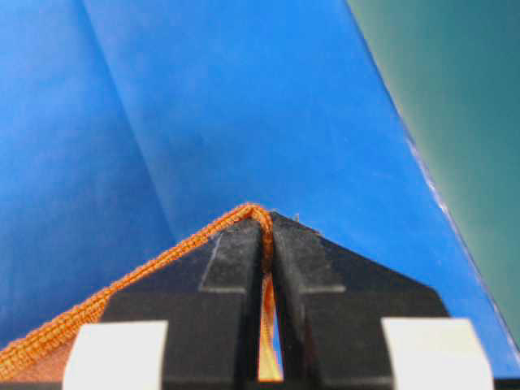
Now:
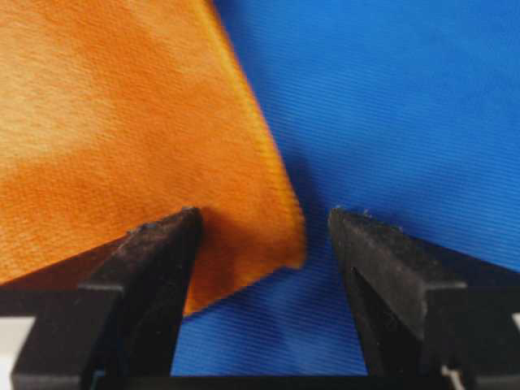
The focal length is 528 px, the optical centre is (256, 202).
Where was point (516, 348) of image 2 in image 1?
on the gripper
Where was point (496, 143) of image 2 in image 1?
hidden
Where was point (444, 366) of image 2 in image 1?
on the gripper
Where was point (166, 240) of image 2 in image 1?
on the gripper
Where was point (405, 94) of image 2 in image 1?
hidden
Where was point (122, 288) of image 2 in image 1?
on the gripper
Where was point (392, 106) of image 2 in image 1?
hidden
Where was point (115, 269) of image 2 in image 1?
on the gripper
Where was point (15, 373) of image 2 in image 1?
on the gripper
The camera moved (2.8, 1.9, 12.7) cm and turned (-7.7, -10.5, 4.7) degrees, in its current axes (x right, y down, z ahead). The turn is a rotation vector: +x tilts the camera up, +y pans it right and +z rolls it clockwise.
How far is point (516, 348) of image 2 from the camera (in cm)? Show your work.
In image 1: it moves with the camera, so can't triangulate
Depth by eye ≈ 7.6 cm
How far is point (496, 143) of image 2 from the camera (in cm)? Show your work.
In image 1: hidden, so can't triangulate
Depth by eye ≈ 17.8 cm
